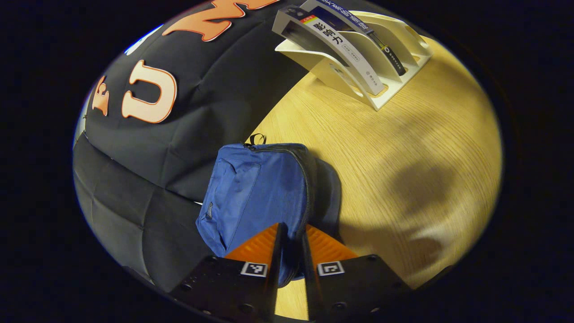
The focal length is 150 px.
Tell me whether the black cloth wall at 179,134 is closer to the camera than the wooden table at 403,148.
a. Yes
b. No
b
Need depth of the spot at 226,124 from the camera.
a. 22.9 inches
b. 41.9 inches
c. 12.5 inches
a
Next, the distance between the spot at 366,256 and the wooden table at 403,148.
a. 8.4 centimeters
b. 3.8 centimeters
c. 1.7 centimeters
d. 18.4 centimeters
d
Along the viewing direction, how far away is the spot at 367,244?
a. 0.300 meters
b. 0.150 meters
b
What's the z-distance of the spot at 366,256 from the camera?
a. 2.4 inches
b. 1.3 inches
a
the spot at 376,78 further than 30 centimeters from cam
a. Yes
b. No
b
